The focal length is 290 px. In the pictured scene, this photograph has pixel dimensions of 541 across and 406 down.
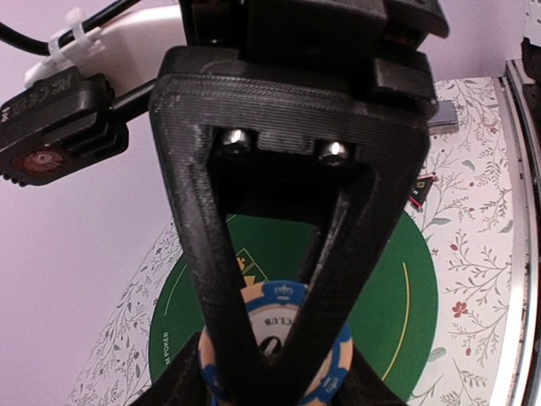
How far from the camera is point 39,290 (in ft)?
1.476

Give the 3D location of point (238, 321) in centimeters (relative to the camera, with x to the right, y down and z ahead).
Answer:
(-0.7, 2.7, 6.0)

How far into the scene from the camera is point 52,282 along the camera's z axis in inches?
18.68

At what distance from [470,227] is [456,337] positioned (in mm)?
139

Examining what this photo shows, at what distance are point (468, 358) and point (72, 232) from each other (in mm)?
696

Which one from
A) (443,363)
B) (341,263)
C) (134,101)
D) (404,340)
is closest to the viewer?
(341,263)

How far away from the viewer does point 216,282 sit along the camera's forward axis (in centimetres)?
6.0

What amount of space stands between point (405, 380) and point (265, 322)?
26.7 centimetres

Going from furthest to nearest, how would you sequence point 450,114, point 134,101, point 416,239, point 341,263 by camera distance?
1. point 450,114
2. point 416,239
3. point 134,101
4. point 341,263

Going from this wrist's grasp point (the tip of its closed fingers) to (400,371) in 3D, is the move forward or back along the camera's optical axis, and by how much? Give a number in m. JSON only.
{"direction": "forward", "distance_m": 0.147}

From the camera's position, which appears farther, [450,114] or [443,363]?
[450,114]

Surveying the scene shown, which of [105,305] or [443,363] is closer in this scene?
[443,363]

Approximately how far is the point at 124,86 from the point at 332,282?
9.2 cm

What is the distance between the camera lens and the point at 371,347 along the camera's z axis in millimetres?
276

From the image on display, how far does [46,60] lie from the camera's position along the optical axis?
0.066 meters

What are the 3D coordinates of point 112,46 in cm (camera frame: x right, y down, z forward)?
(-5.0, -4.9, 7.4)

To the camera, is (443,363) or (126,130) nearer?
(126,130)

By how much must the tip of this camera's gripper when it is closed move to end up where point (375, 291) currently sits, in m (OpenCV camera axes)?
(0.129, 0.058, 0.225)

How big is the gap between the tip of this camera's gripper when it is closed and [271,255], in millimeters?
356

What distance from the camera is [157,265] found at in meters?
0.601

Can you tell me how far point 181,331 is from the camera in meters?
0.433

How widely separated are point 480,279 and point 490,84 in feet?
1.342

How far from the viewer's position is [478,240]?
282mm

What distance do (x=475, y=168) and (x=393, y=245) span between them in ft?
0.567

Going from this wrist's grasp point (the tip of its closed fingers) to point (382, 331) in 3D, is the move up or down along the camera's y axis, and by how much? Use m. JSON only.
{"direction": "down", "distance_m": 0.095}

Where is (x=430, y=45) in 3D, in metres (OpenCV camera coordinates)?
(0.354, -0.336, 0.497)

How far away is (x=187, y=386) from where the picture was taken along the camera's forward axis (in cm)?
6.3
